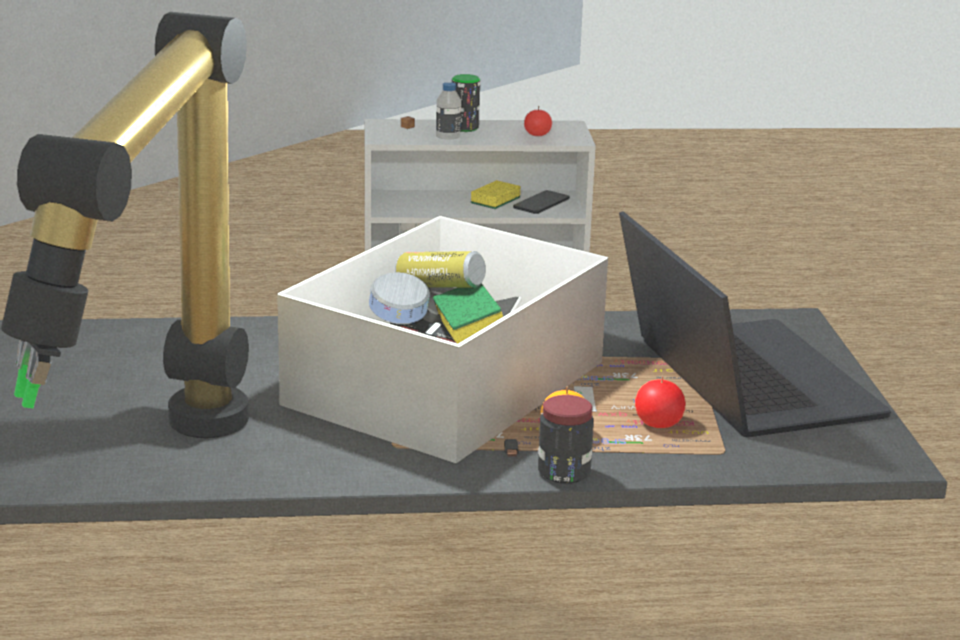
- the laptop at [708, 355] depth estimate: 236 centimetres
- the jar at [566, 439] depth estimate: 217 centimetres
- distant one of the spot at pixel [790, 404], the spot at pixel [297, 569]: the spot at pixel [297, 569]
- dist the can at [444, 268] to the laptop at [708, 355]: 40 centimetres
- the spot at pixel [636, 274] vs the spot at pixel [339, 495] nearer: the spot at pixel [339, 495]
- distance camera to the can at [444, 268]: 243 centimetres
